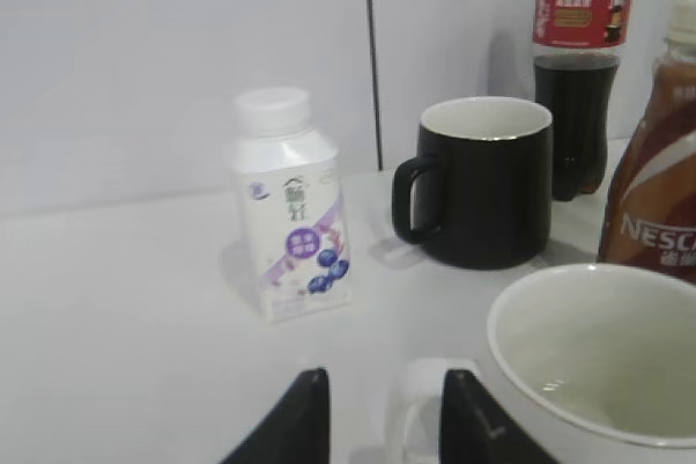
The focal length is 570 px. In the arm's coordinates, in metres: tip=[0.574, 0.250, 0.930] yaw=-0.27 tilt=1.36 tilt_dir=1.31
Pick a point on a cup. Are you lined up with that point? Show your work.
Cup: at (601, 348)
Spot straight below the gripper: below the picture
Offset right in the picture ≈ 0.082 m
Offset up in the picture ≈ 0.078 m
Picture right, in the arm's axes = (cos(yaw), sin(yaw)) = (cos(-0.27), sin(-0.27)) = (0.964, -0.267)
Picture up, in the arm's axes = (-sin(yaw), cos(yaw)) = (0.267, 0.964)
Move = offset right · picture right + offset up · picture up = 0.082 · (0.964, -0.267) + 0.078 · (0.267, 0.964) = (0.100, 0.053) m
New position = tip + move = (0.574, 0.250) + (0.100, 0.053) = (0.674, 0.303) m
Distance to move = √(0.100² + 0.053²) = 0.113 m
Lined up (within 0.02 m)? 0.113 ≥ 0.02, so no
